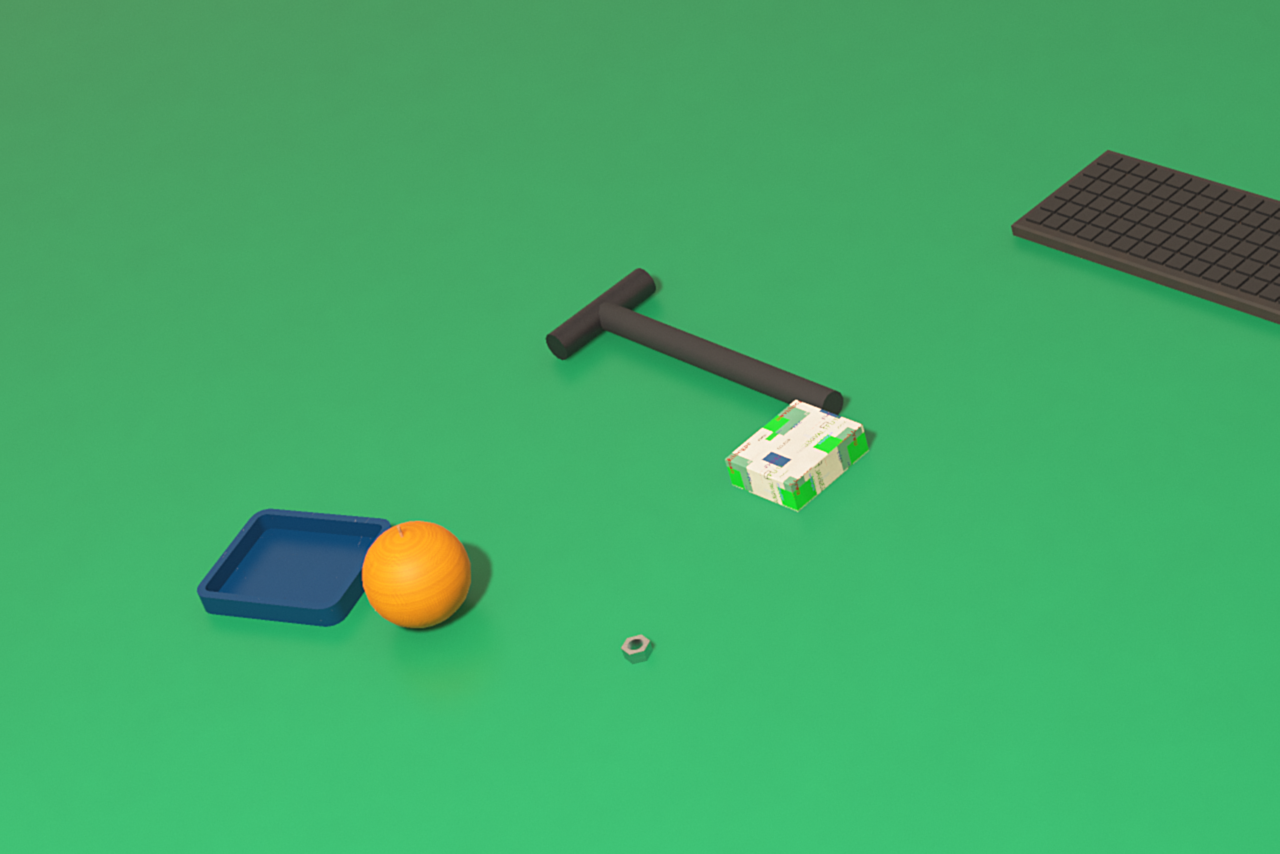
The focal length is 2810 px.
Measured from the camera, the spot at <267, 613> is 2.2 m away.
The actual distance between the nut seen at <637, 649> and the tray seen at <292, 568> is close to 0.4 m.
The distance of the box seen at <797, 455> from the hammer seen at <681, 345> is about 0.2 m.
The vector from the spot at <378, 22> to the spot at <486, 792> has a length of 1.3 m.
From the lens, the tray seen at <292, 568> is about 2.3 m away.
